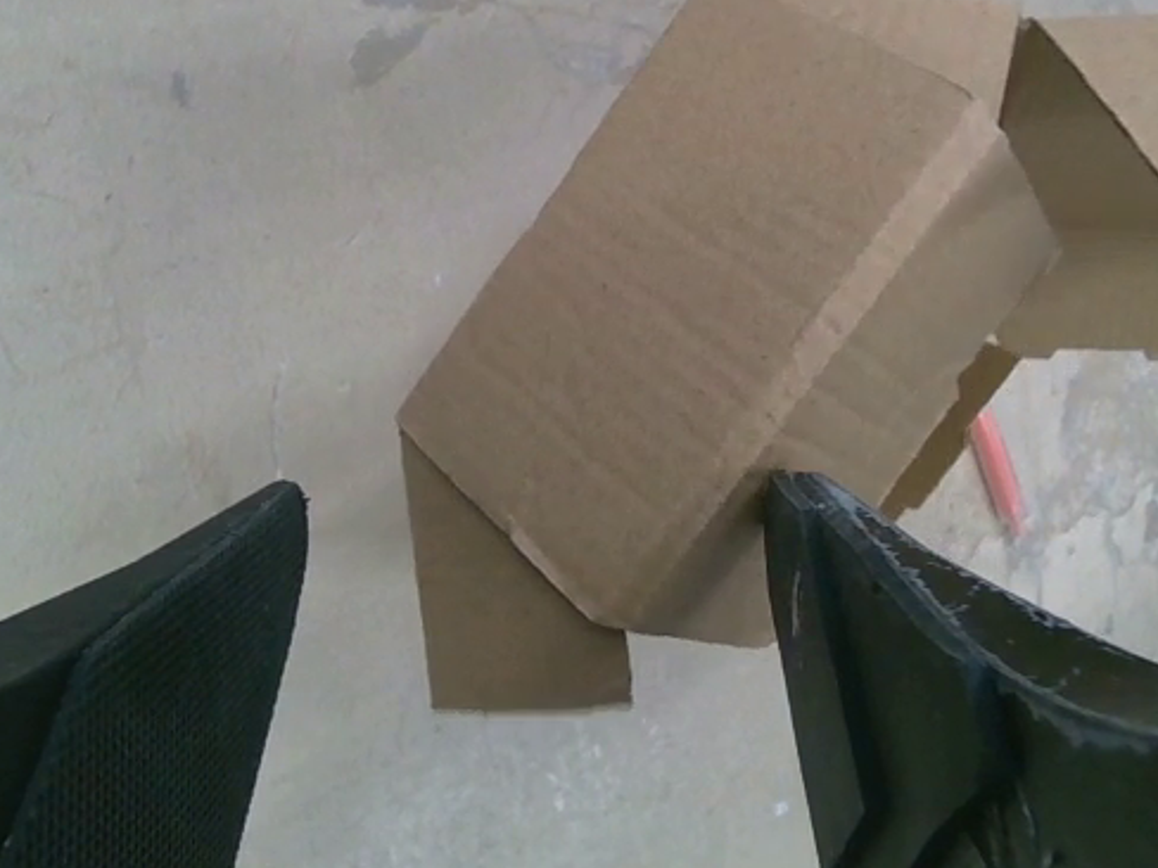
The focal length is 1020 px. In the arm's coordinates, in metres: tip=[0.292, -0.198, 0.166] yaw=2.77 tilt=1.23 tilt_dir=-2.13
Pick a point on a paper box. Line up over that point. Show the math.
Paper box: at (905, 188)
Going straight down, the gripper lands at: (542, 491)
Error right in the image: about 0.032 m
Error up in the image: about 0.037 m
Image right, in the arm's axes = (cos(yaw), sin(yaw)) = (cos(2.77), sin(2.77)) = (-0.932, 0.363)
Image up, in the arm's axes = (-sin(yaw), cos(yaw)) = (-0.363, -0.932)
Move = error right * image right + error up * image up = 0.032 * (-0.932, 0.363) + 0.037 * (-0.363, -0.932) = (-0.043, -0.023) m
Target = tip + move = (0.292, -0.198) + (-0.043, -0.023) = (0.249, -0.221) m
Distance to move = sqrt((-0.043)^2 + (-0.023)^2) = 0.049 m
Lined up already (within 0.02 m)? 0.049 >= 0.02, so no
